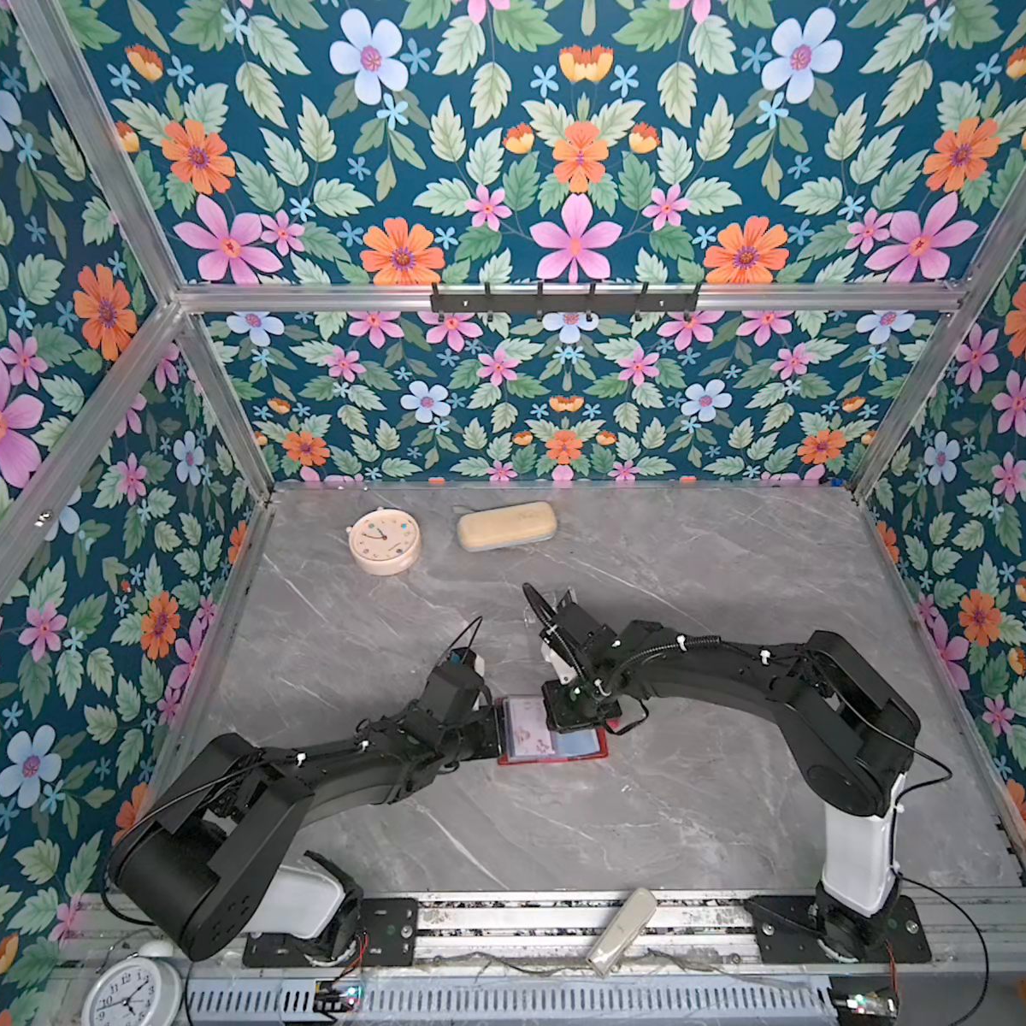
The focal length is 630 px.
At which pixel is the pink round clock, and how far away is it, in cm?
(383, 540), 111.6 cm
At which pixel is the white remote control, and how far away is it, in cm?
(637, 907), 74.1 cm
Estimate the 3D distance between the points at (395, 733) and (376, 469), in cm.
68.8
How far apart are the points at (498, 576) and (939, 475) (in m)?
0.756
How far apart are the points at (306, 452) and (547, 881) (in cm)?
86.7
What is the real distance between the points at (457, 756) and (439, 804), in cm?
13.4
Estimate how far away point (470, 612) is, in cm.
105.2
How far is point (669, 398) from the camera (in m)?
1.121
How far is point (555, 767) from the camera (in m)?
0.895
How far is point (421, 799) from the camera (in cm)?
86.6
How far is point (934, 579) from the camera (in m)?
1.065
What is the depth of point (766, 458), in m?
1.228
